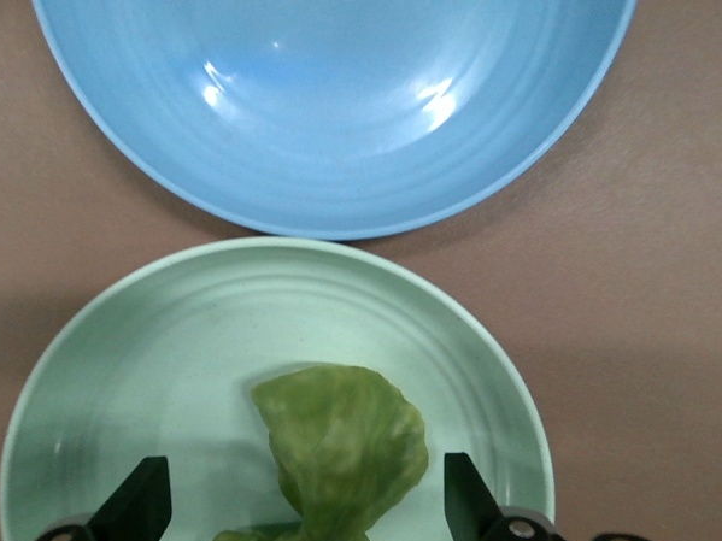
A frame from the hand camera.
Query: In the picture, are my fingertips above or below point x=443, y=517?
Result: Above.
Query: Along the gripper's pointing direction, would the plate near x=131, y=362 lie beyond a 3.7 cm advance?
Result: No.
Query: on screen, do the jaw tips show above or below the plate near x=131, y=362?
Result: Below.
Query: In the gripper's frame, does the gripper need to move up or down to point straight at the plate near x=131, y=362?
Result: Up.
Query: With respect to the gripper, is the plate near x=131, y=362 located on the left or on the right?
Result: Left.
